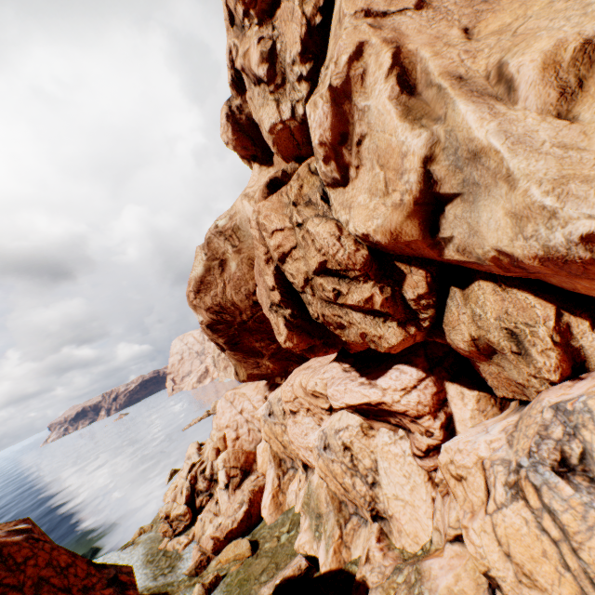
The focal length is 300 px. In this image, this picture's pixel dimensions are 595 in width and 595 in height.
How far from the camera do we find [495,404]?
12898 mm

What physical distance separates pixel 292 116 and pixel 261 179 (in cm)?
746

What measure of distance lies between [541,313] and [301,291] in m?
8.07

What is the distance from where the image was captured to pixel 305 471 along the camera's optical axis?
27312mm

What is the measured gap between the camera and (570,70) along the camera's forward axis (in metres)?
5.38

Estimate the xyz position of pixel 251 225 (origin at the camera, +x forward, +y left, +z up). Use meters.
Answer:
(13.34, 2.06, 3.23)

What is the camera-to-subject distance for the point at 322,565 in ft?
59.5

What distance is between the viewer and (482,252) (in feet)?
22.3

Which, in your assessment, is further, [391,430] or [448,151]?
[391,430]

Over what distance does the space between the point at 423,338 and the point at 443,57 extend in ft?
28.0

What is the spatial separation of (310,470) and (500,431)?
22.5m

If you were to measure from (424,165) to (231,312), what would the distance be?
19930mm

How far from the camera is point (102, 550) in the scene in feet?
120

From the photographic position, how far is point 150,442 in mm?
79062

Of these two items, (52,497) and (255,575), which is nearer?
(255,575)

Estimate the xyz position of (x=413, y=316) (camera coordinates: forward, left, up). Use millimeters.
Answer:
(10633, -4137, -681)

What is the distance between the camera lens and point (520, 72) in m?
5.56

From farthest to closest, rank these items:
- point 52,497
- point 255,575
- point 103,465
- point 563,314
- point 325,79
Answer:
point 103,465, point 52,497, point 255,575, point 325,79, point 563,314

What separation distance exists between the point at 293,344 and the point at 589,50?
11862 mm

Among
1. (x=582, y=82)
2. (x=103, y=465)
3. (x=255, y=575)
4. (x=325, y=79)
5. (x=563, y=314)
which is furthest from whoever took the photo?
(x=103, y=465)

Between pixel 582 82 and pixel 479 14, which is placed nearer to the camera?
pixel 582 82

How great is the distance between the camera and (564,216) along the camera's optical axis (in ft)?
14.8

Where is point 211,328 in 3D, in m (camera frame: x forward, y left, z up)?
(26.25, 7.59, -2.75)
